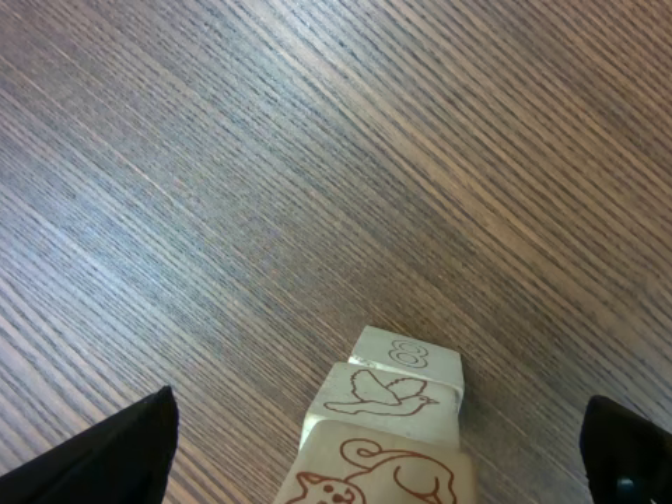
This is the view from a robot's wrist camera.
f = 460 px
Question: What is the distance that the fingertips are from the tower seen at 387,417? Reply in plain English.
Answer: Distance from the claw tips to the tower seen at 387,417 is estimated at 0.6 cm.

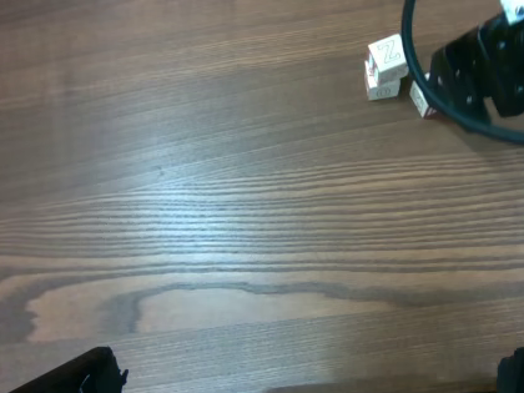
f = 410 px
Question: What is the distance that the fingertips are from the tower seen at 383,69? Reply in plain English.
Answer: Distance from the claw tips to the tower seen at 383,69 is estimated at 32.2 cm.

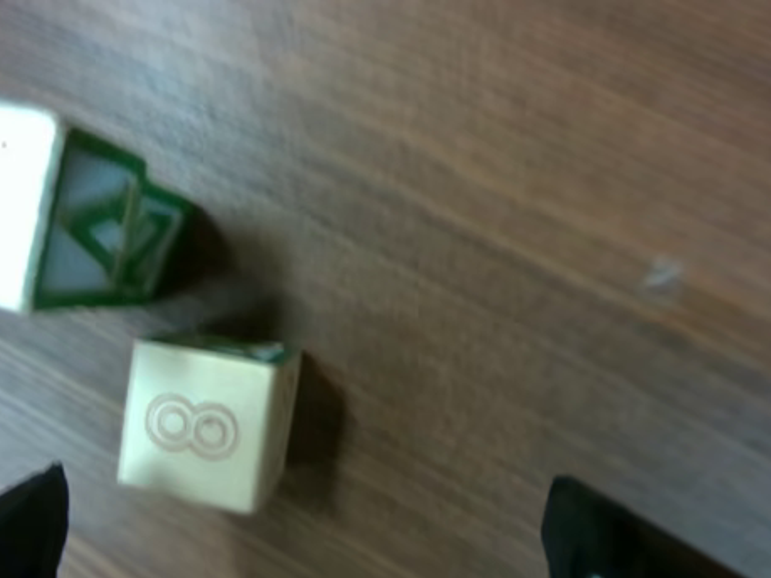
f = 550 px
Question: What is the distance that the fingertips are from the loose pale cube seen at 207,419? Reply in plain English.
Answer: Distance from the claw tips to the loose pale cube seen at 207,419 is estimated at 2.4 cm.

